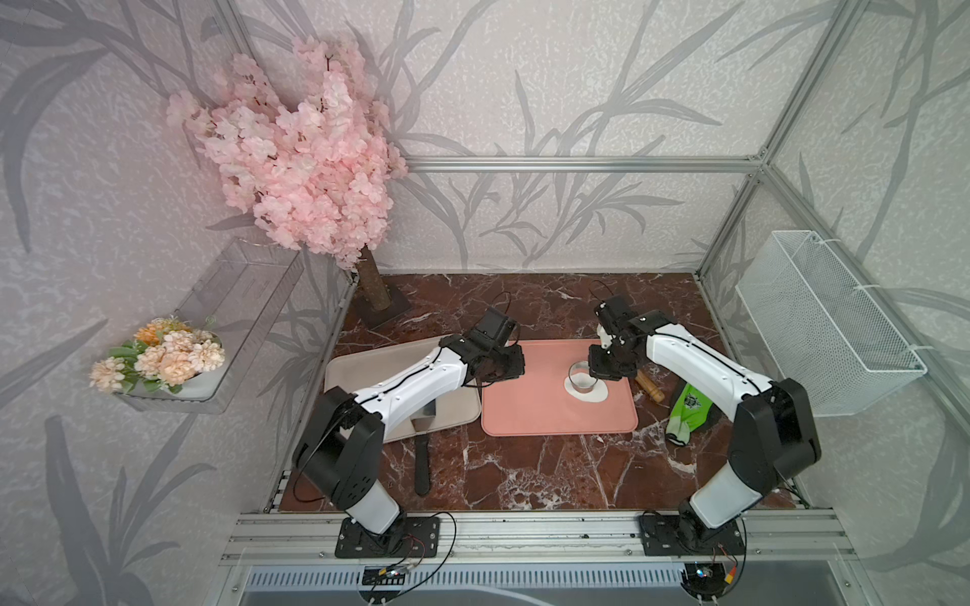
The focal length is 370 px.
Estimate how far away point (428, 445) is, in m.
0.87
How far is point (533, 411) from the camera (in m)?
0.91
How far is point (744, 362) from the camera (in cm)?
106.7
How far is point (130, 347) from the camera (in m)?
0.50
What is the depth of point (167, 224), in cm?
61.8
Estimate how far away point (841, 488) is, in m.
0.76
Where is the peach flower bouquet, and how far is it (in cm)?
(167, 354), 50.3 cm
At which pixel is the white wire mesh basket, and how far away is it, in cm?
(845, 358), 60.9 cm
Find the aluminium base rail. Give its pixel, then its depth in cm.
(256, 538), 76.6 cm
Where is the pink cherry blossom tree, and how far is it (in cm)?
(318, 171), 70.0 cm
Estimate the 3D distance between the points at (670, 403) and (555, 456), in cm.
32.5
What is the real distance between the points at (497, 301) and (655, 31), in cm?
75.8
